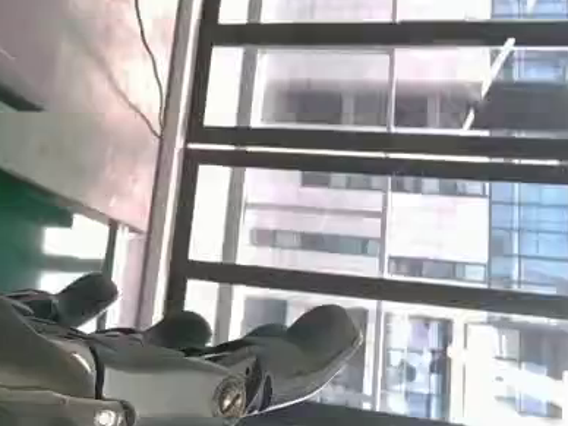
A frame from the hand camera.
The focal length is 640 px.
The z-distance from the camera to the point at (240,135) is 286.2 cm.
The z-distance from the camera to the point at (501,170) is 266.7 cm.
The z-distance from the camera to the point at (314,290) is 270.5 cm.
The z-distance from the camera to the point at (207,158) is 288.3 cm.
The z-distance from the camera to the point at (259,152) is 283.4 cm.
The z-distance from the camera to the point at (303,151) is 280.4 cm.
